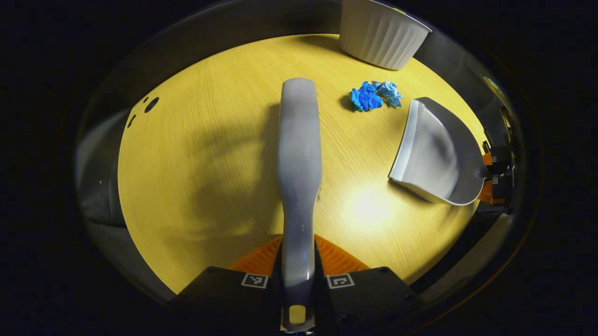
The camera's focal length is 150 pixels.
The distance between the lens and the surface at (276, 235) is 5.6 in.
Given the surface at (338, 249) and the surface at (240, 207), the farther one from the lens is the surface at (240, 207).
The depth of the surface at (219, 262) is 5.1 in.
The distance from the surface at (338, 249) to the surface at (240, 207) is 4.3 in.
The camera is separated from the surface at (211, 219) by 5.7 in.
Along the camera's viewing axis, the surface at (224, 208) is 5.8 in out.
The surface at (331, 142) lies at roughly 6.6 in from the camera.
